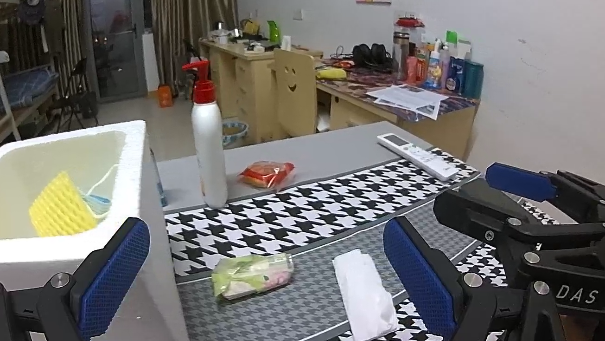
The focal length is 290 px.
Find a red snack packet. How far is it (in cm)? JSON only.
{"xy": [267, 173], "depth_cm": 43.6}
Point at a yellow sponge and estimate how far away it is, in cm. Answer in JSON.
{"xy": [60, 206], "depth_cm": 18.0}
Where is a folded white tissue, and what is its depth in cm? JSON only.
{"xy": [365, 296], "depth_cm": 23.3}
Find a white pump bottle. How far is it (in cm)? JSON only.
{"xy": [209, 147], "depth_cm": 35.4}
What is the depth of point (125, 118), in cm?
291.7
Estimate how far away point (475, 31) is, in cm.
90.2
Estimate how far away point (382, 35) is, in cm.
143.3
